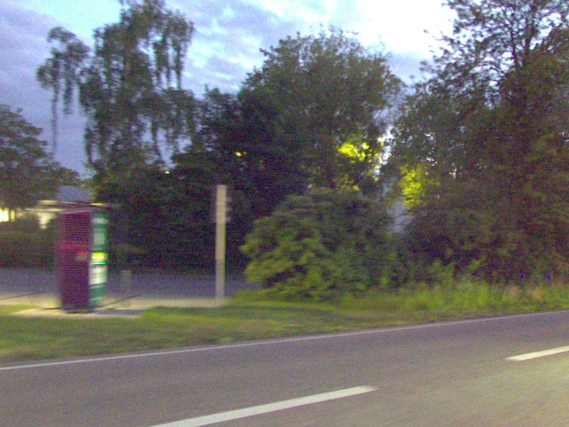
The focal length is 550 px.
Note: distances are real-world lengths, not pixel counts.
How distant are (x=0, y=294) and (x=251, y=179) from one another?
15.4 metres

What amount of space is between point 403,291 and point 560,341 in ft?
25.9

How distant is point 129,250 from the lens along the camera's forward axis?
95.2 ft

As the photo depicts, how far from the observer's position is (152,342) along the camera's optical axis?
29.8 ft

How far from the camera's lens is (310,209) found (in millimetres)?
17123

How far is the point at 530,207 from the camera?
77.5 feet

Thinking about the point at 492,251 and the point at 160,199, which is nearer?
the point at 492,251

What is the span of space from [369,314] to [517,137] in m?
13.6

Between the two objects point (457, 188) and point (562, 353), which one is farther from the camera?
point (457, 188)

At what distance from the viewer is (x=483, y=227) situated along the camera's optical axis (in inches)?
768

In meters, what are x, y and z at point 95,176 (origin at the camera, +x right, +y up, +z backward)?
(-9.73, 1.80, -29.49)

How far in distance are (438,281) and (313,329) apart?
30.0 ft

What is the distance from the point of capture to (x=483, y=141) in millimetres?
25439

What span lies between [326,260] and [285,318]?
433 cm

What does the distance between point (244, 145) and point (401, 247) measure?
13.4 meters

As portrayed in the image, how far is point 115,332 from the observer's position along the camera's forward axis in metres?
10.1

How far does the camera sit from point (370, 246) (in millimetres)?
18069

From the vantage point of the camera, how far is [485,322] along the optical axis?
1252cm

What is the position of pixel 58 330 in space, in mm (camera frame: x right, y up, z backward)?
(-3971, -1991, -9949)

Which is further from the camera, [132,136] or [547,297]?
[132,136]

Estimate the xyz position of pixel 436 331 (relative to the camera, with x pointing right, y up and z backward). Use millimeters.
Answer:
(3090, -2312, -10880)

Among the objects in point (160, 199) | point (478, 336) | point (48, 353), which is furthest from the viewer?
point (160, 199)

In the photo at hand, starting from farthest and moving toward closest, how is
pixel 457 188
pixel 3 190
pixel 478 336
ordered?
pixel 3 190, pixel 457 188, pixel 478 336
